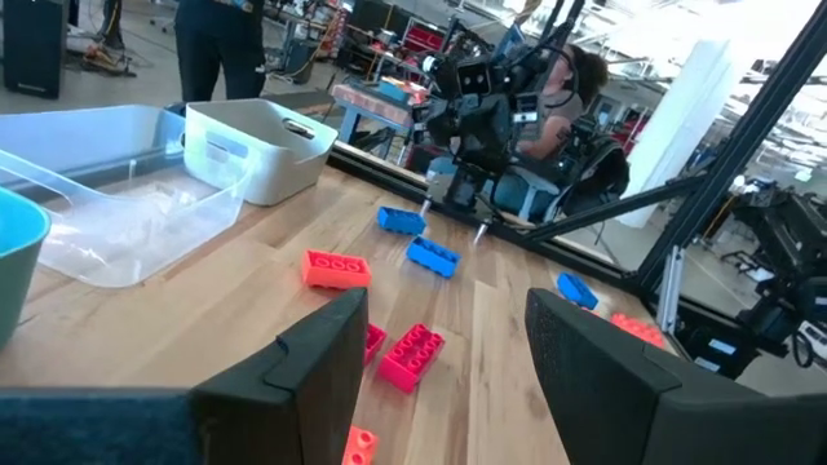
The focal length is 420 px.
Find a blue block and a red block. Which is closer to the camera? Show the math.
Blue block: pixel (429, 253), depth ~ 53.2 cm
Red block: pixel (408, 359), depth ~ 33.9 cm
Comparison: 33.9 < 53.2
Closer to the camera: red block
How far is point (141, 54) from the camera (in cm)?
421.7
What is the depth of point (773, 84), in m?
0.60
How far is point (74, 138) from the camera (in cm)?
36.5
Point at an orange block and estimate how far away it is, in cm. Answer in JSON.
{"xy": [363, 441], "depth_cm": 25.2}
